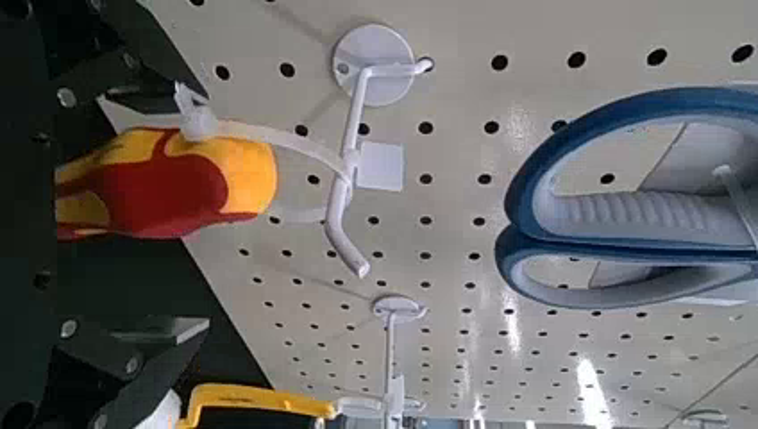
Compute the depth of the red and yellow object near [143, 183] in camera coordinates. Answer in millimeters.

97

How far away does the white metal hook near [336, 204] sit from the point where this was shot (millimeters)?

99

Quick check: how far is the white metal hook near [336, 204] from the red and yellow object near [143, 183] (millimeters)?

49

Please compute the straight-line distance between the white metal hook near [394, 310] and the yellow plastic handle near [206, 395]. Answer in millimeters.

131

